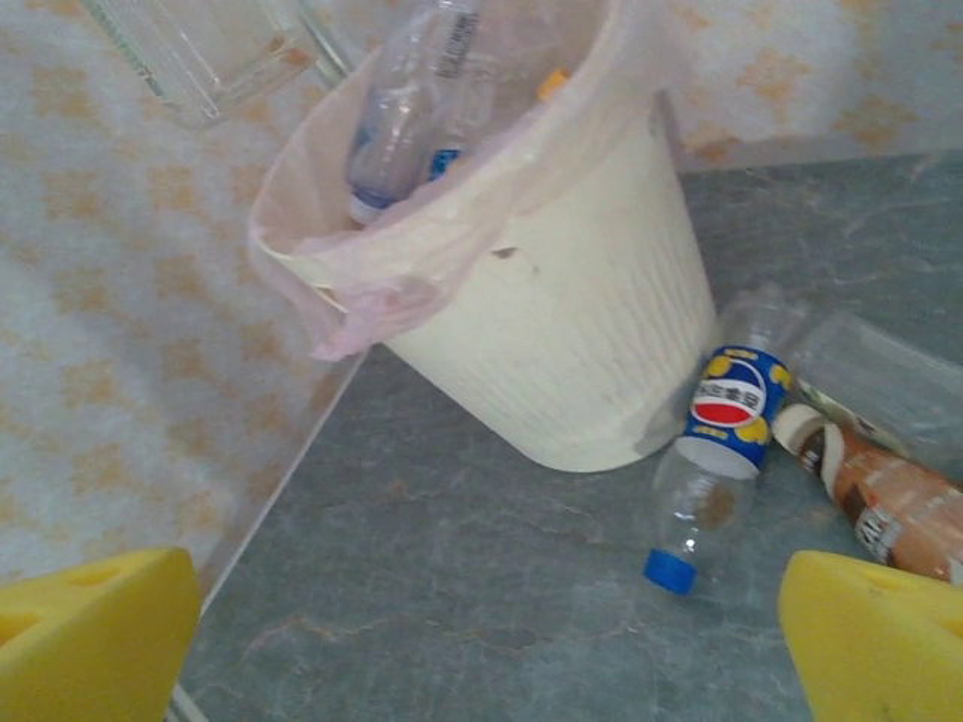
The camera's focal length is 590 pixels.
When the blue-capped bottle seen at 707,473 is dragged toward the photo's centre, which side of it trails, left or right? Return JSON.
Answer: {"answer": "right"}
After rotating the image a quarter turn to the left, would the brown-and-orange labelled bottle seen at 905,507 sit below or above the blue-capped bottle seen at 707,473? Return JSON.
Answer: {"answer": "above"}
